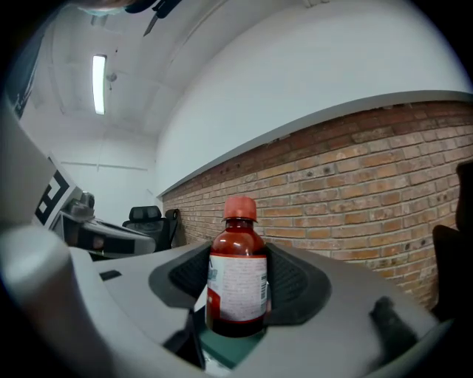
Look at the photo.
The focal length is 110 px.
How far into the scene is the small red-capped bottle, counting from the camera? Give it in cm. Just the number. 6.4
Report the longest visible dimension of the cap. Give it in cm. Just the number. 2.8
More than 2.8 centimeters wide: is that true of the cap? no
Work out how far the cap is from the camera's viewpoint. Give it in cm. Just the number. 9.4
